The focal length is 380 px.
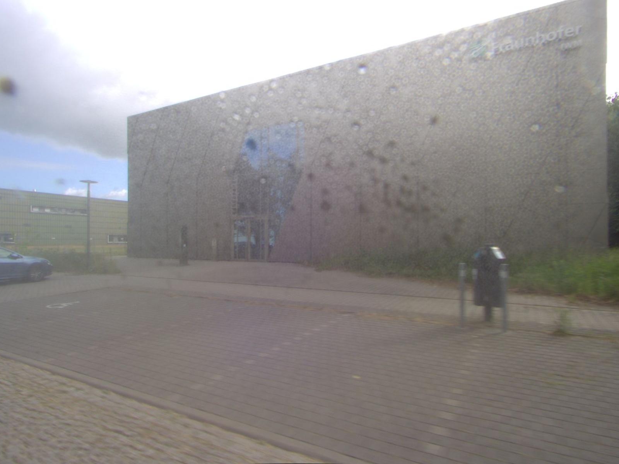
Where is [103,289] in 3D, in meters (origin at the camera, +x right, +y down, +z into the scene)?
(-6.37, 1.72, 11.44)

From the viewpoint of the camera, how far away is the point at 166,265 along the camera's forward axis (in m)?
19.4

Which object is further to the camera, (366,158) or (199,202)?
(199,202)

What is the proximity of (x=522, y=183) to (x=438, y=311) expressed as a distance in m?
9.95

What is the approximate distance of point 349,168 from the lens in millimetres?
19002

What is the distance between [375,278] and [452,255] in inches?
112

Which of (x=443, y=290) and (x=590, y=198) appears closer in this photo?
(x=443, y=290)

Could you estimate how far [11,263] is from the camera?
43.1 ft

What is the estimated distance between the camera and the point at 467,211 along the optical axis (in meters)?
16.3

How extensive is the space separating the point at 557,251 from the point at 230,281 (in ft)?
34.5

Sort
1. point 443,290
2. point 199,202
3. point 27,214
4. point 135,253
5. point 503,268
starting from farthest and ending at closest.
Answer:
point 27,214
point 135,253
point 199,202
point 443,290
point 503,268

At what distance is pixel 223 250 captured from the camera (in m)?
22.8

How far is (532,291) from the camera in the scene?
33.4 ft

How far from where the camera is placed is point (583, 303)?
28.9ft

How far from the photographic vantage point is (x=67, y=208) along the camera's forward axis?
74.8 m

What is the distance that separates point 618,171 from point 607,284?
4088cm

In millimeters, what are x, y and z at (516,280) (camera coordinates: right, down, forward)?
(5730, 1309, 10751)

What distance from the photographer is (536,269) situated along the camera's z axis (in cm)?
1147

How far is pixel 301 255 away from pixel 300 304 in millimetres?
11325

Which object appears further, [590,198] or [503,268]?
[590,198]

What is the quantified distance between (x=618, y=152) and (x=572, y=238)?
33033 mm

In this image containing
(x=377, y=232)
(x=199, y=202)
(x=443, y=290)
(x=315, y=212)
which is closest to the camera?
(x=443, y=290)

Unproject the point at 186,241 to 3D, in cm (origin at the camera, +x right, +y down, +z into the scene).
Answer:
(-656, 50, 1994)
